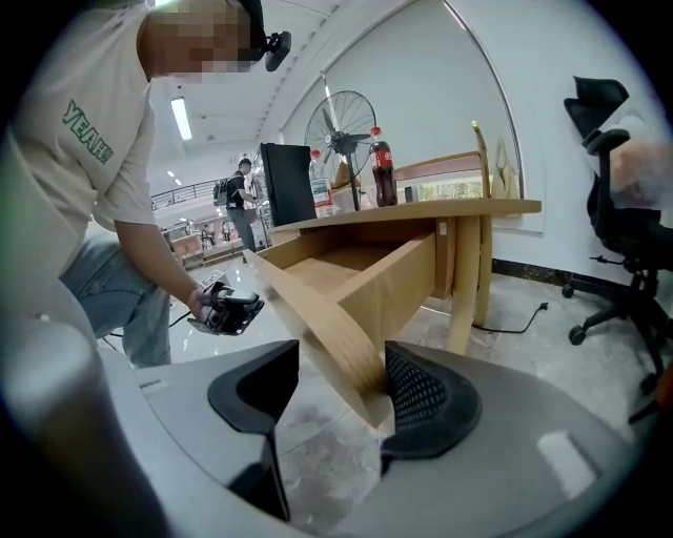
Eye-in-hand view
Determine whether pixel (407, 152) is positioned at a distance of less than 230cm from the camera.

Yes.

